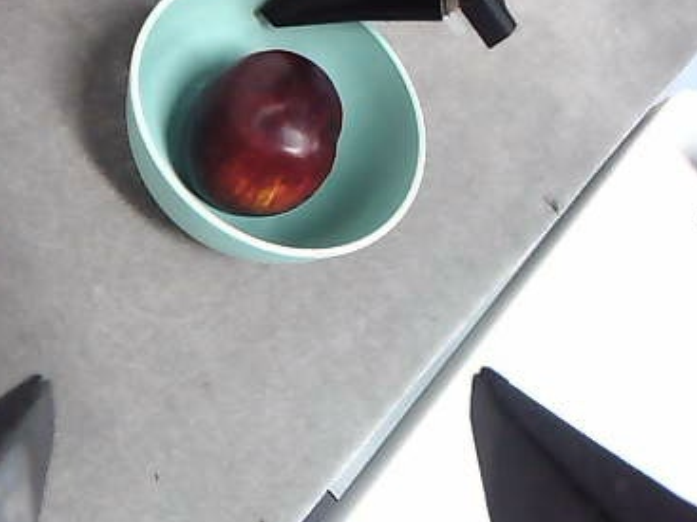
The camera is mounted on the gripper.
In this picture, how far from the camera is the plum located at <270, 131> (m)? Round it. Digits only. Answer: 0.31
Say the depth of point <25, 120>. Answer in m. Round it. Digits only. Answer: 0.32
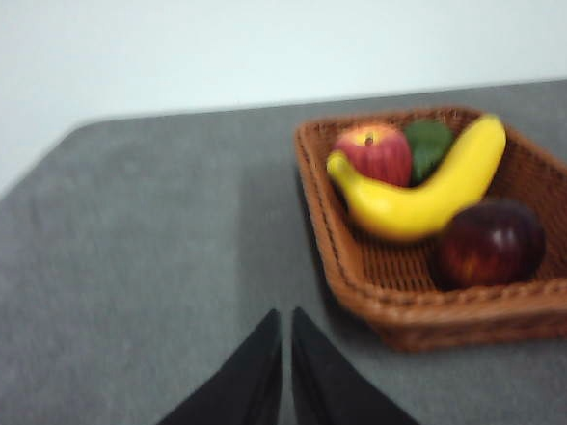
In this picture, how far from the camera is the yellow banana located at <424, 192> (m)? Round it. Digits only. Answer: 0.32
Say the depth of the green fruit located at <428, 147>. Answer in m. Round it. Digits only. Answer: 0.38
